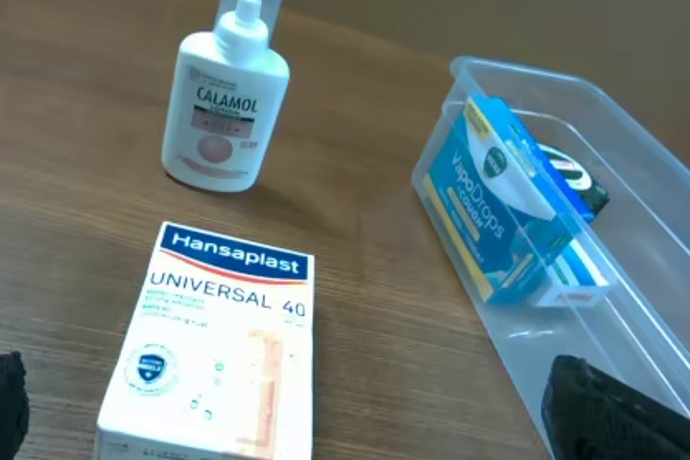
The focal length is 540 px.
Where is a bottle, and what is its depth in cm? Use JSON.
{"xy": [230, 73], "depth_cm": 28.7}
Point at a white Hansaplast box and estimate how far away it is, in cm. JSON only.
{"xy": [206, 421], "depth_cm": 20.3}
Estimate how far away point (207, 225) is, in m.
0.327
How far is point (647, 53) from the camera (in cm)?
59.4
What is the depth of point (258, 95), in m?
0.297
